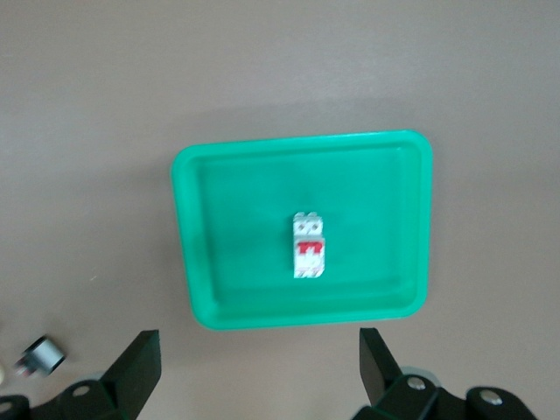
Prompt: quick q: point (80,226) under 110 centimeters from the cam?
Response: Yes

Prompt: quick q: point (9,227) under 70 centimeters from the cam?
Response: Yes

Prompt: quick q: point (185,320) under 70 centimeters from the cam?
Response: Yes

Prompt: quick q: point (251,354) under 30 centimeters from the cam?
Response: No

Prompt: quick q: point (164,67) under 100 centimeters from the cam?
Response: Yes

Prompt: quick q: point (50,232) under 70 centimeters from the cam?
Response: Yes

